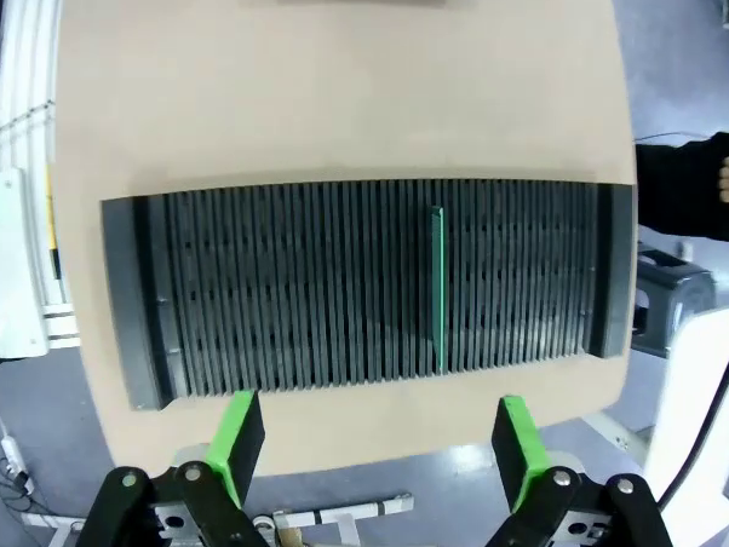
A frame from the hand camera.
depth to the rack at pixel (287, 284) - 36 cm
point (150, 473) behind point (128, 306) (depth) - 7 cm
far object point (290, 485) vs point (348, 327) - point (290, 485)
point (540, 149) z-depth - 39 cm
